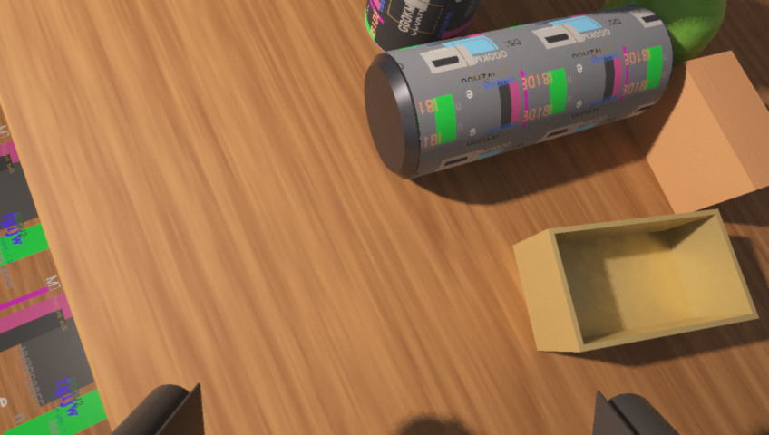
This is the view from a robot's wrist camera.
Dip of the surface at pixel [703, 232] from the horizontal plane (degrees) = 90
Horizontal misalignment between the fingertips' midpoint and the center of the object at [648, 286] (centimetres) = 12.6
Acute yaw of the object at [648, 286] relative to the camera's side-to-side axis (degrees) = 9
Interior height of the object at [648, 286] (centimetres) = 2.9
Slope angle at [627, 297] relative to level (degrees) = 0
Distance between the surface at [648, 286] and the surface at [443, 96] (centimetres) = 14.1
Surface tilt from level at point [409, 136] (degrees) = 60
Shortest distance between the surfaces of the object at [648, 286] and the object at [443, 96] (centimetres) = 3.9
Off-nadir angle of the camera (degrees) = 19
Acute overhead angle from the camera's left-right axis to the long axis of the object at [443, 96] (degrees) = 20
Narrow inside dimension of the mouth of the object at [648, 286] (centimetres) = 4.4
